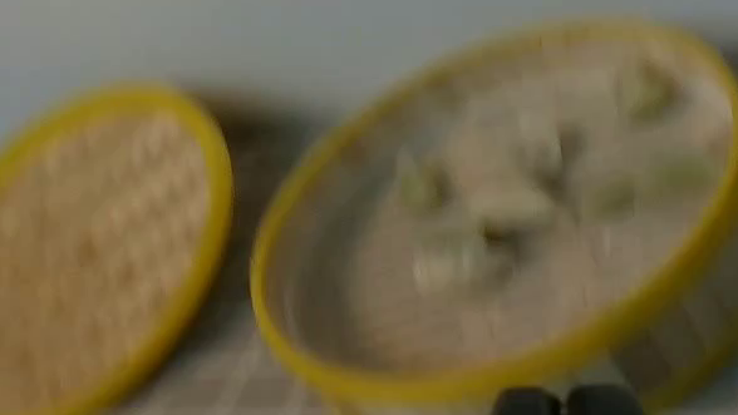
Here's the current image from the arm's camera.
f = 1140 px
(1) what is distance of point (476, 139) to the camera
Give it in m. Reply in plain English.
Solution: Point (476, 139) sits 0.643m from the camera.
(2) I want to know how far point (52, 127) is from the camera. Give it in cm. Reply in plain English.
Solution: Looking through the camera, point (52, 127) is about 80.4cm away.
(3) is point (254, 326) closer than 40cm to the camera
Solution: No.
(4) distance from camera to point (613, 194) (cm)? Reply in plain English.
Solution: Point (613, 194) has a depth from the camera of 53.8cm.
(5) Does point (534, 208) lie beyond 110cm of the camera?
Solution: No.
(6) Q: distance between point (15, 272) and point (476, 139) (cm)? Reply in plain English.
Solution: Straight-line distance, point (15, 272) to point (476, 139): 33.0cm.
